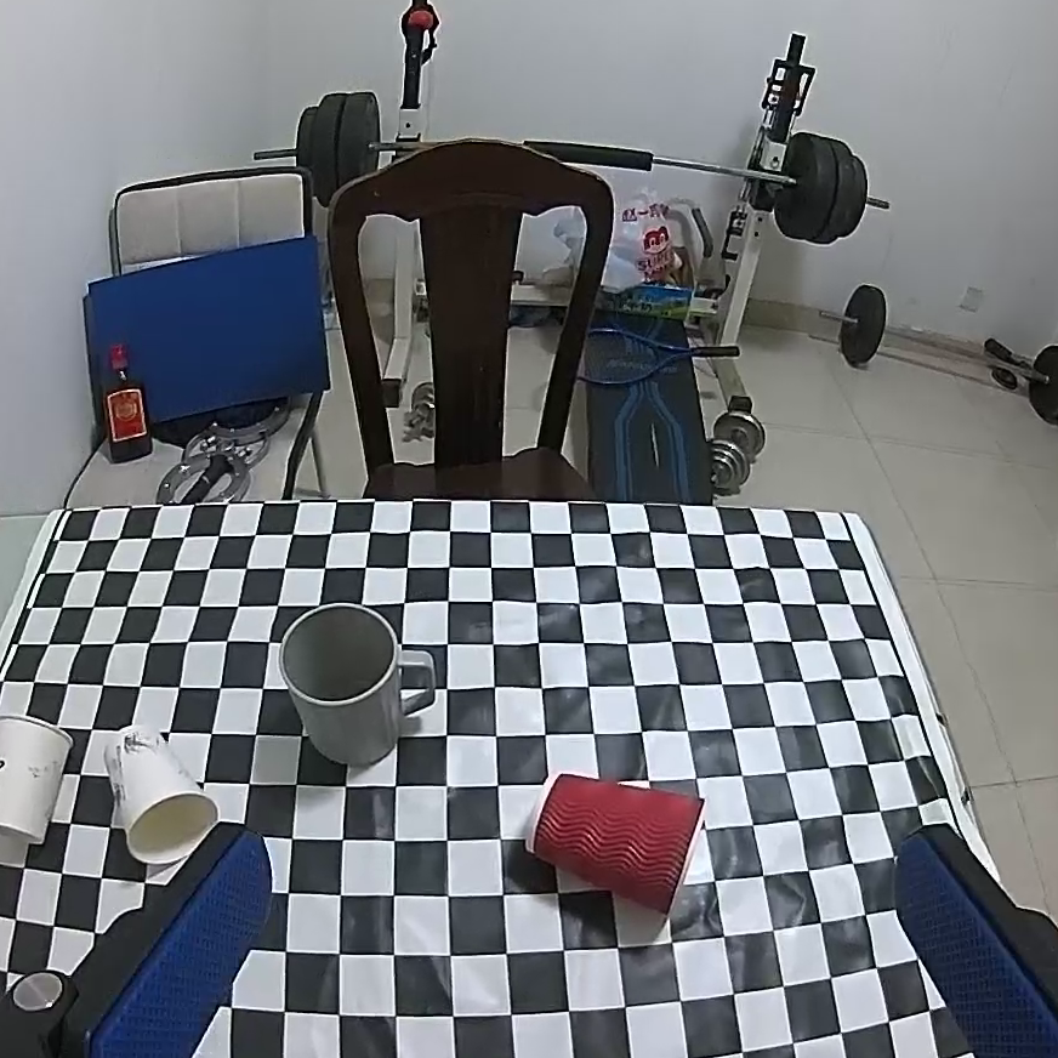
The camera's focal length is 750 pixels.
- The spot occupied by the red ribbed paper cup at (616, 838) is where the dark wooden chair at (468, 314) needs to end up; what move in the camera's left/right, up/down and forward/back directions gets it there? In cm, please.
= right: 19.9, down: 61.3, back: 61.4
- Fingers open to 20 cm. Is the red ribbed paper cup narrow enough for them?
= yep
